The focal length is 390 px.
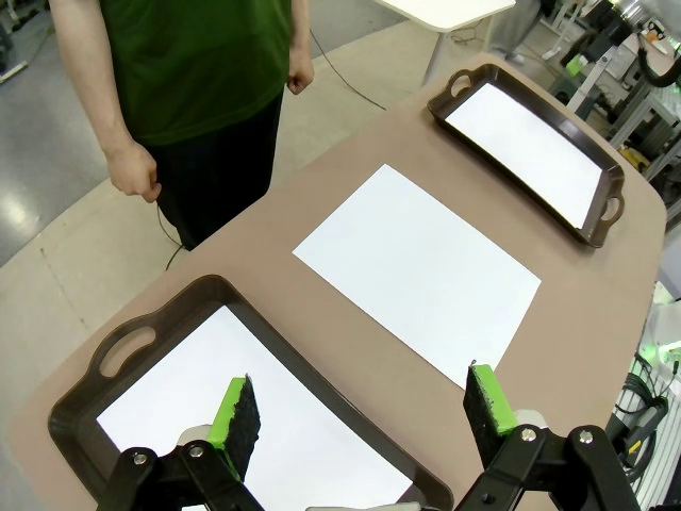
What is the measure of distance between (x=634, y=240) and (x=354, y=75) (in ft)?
5.96

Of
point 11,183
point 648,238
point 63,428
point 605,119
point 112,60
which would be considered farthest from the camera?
point 605,119

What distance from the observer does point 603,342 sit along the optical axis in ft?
1.63

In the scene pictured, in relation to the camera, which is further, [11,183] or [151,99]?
[11,183]

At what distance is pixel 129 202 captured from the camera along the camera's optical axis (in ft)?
4.77

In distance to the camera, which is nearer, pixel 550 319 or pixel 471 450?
pixel 471 450

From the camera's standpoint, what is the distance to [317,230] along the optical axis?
0.50 metres

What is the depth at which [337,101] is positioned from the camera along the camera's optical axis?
1.90 m

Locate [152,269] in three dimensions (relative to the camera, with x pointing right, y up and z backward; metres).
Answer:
(-0.708, -0.033, -1.339)

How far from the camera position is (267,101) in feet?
2.10

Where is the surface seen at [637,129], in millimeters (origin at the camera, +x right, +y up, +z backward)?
(2168, 959, -2081)

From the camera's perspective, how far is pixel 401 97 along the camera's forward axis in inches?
78.33

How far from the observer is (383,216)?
0.53 metres

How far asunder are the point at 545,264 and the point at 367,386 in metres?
0.34

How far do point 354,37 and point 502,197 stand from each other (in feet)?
7.00

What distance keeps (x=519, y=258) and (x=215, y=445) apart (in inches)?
21.21

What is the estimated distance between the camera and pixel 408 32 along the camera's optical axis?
7.717 ft

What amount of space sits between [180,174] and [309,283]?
378mm

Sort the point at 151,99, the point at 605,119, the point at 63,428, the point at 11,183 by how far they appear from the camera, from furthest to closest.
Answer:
the point at 605,119 → the point at 11,183 → the point at 151,99 → the point at 63,428

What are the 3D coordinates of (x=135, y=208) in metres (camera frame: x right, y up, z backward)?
(-0.856, 0.222, -1.448)

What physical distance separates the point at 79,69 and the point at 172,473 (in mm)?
529

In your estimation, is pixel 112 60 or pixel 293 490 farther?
pixel 112 60

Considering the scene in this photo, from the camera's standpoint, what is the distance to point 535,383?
1.486 feet
